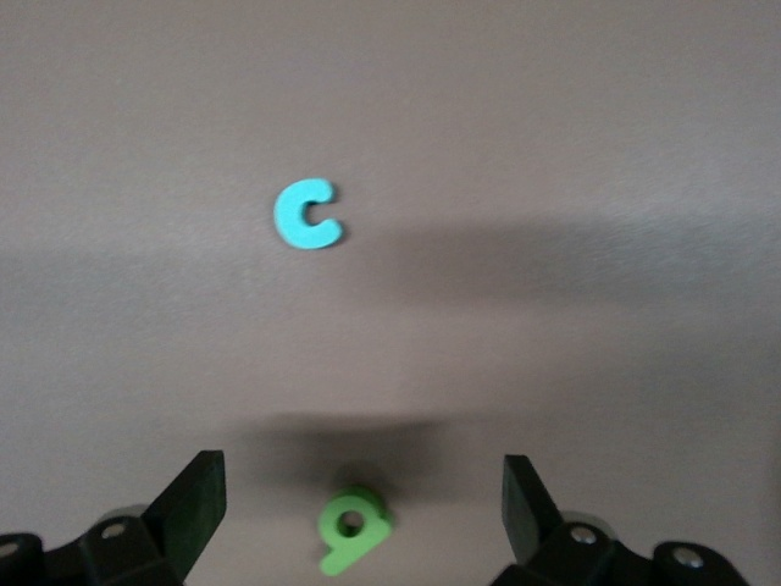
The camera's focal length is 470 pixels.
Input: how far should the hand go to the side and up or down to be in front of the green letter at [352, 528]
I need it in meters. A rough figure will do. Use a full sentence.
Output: The alignment correction needed for the green letter at [352, 528] in the gripper's own frame is 0.01m to the left and 0.03m down.
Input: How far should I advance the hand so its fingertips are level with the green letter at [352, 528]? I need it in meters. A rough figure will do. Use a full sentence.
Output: For the fingertips to be even with the green letter at [352, 528], the arm must advance 0.02m.
